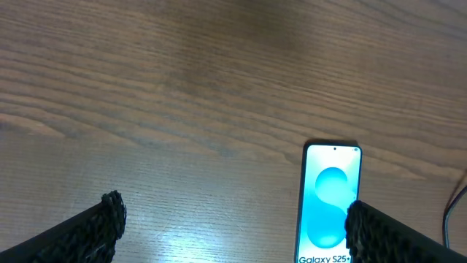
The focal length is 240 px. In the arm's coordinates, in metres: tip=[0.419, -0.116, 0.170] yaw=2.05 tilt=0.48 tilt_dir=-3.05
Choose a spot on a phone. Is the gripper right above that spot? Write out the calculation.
Phone: pixel (331, 163)
Going straight down, the gripper lands at: (203, 158)
Error right in the image ~ 0.155 m
Error up in the image ~ -0.006 m
Image right, in the arm's axes = (cos(yaw), sin(yaw)) = (cos(2.05), sin(2.05)) = (-0.461, 0.887)
Image up, in the arm's axes = (-sin(yaw), cos(yaw)) = (-0.887, -0.461)
Move = error right * image right + error up * image up = 0.155 * (-0.461, 0.887) + (-0.006) * (-0.887, -0.461) = (-0.066, 0.140) m
New position = tip + move = (0.419, -0.116) + (-0.066, 0.140) = (0.353, 0.024) m
Length of the move = sqrt((-0.066)**2 + 0.140**2) = 0.155 m
Lined up (within 0.02 m)? 0.155 >= 0.02, so no
